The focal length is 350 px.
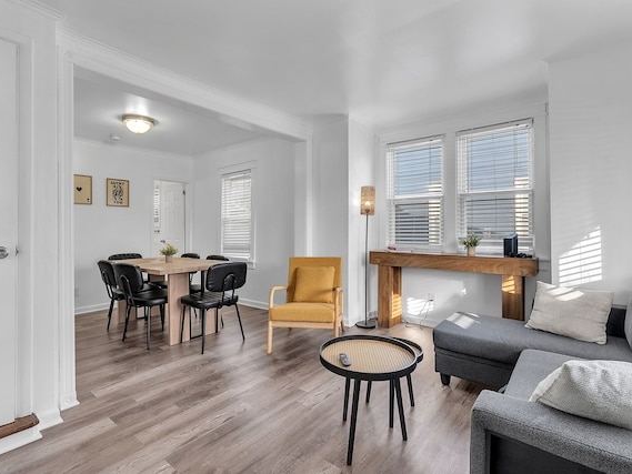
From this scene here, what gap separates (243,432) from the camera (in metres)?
2.07

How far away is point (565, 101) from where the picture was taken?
2.88 m

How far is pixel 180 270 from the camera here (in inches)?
142

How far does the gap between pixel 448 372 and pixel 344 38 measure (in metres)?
2.62

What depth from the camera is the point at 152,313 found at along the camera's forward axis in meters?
4.79

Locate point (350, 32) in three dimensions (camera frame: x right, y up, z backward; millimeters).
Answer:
(247, 1467, -2490)

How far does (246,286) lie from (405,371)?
4166 millimetres

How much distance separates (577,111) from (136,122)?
14.5 ft

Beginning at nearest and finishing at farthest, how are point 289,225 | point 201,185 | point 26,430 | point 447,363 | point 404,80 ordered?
point 26,430
point 447,363
point 404,80
point 289,225
point 201,185

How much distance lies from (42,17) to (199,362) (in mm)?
2776

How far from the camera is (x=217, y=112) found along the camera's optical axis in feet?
11.5

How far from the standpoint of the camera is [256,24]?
2395 mm

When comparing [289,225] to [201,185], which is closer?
[289,225]

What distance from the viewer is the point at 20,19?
2043 millimetres

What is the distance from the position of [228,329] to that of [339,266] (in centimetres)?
156

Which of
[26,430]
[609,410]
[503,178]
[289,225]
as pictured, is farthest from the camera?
[289,225]

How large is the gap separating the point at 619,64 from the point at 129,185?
6164 mm

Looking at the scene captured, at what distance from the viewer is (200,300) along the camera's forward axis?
141 inches

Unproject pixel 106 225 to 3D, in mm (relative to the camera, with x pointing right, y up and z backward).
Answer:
(-3268, 173, -5373)

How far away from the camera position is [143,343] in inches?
144

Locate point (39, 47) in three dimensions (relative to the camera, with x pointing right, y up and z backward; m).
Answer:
(-1.70, 1.17, -2.12)

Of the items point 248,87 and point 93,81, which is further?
point 248,87
